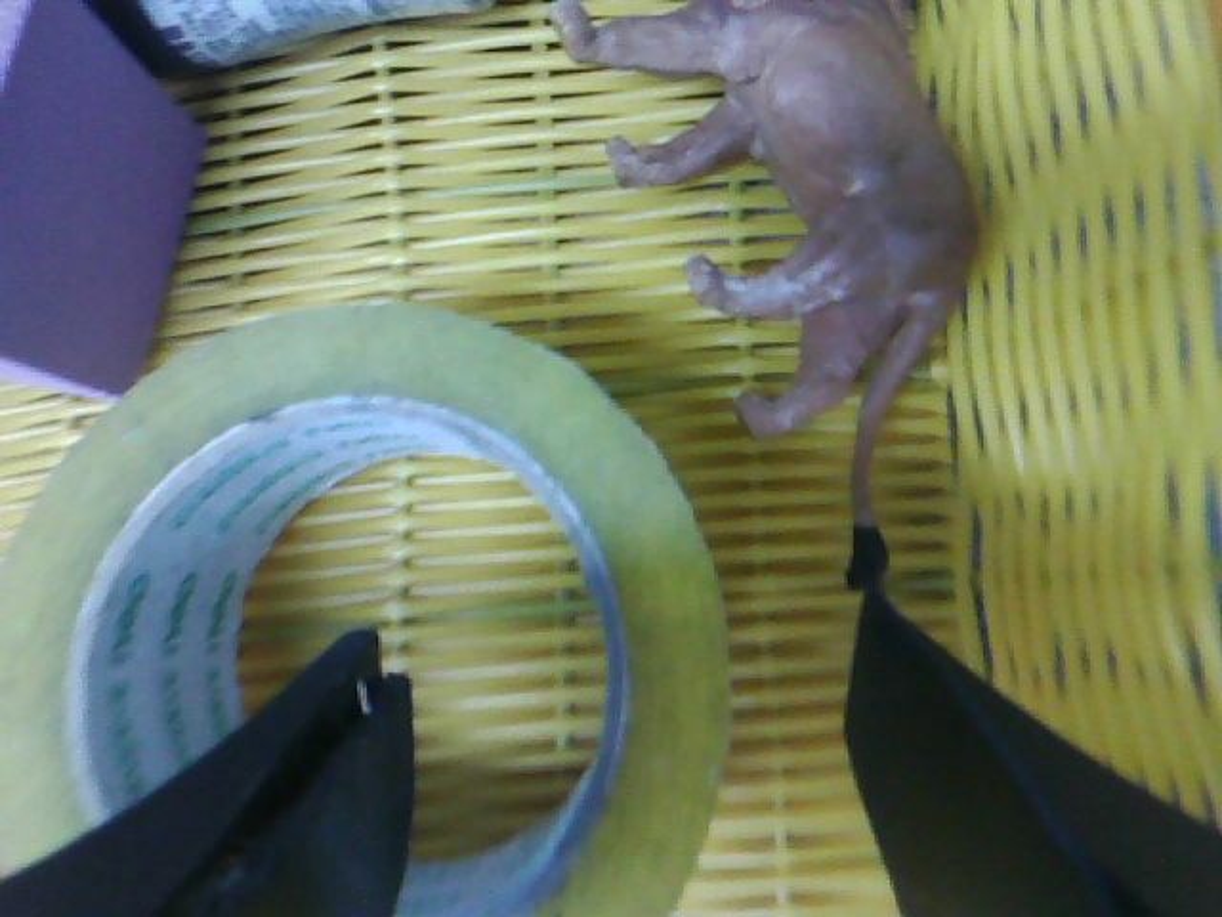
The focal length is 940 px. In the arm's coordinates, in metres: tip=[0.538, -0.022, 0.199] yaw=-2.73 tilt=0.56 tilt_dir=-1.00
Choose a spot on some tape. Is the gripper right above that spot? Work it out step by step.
Tape: pixel (142, 543)
Going straight down, the gripper lands at: (642, 683)
Offset right in the image ≈ -0.075 m
Offset up in the image ≈ 0.022 m
Image right, in the arm's axes = (cos(yaw), sin(yaw)) = (cos(-2.73), sin(-2.73)) = (-0.916, -0.400)
Image up, in the arm's axes = (-sin(yaw), cos(yaw)) = (0.400, -0.916)
Move = offset right * image right + offset up * image up = -0.075 * (-0.916, -0.400) + 0.022 * (0.400, -0.916) = (0.077, 0.010) m
New position = tip + move = (0.538, -0.022) + (0.077, 0.010) = (0.615, -0.012) m
Length of the move = sqrt(0.077^2 + 0.010^2) = 0.078 m
Lined up (within 0.02 m)? 0.078 >= 0.02, so no
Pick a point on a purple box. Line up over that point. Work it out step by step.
Purple box: pixel (100, 151)
Going straight down, the gripper lands at: (642, 683)
Offset right in the image ≈ -0.094 m
Offset up in the image ≈ 0.092 m
Image right, in the arm's axes = (cos(yaw), sin(yaw)) = (cos(-2.73), sin(-2.73)) = (-0.916, -0.400)
Image up, in the arm's axes = (-sin(yaw), cos(yaw)) = (0.400, -0.916)
Move = offset right * image right + offset up * image up = -0.094 * (-0.916, -0.400) + 0.092 * (0.400, -0.916) = (0.123, -0.047) m
New position = tip + move = (0.538, -0.022) + (0.123, -0.047) = (0.661, -0.069) m
Length of the move = sqrt(0.123^2 + (-0.047)^2) = 0.132 m
Lined up to begin with (within 0.02 m)? 0.132 >= 0.02, so no
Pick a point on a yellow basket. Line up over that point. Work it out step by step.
Yellow basket: pixel (413, 161)
Going straight down, the gripper lands at: (642, 683)
Offset right in the image ≈ -0.049 m
Offset up in the image ≈ 0.105 m
Image right, in the arm's axes = (cos(yaw), sin(yaw)) = (cos(-2.73), sin(-2.73)) = (-0.916, -0.400)
Image up, in the arm's axes = (-sin(yaw), cos(yaw)) = (0.400, -0.916)
Move = offset right * image right + offset up * image up = -0.049 * (-0.916, -0.400) + 0.105 * (0.400, -0.916) = (0.087, -0.077) m
New position = tip + move = (0.538, -0.022) + (0.087, -0.077) = (0.625, -0.099) m
Length of the move = sqrt(0.087^2 + (-0.077)^2) = 0.116 m
Lined up to begin with (within 0.02 m)? 0.116 >= 0.02, so no
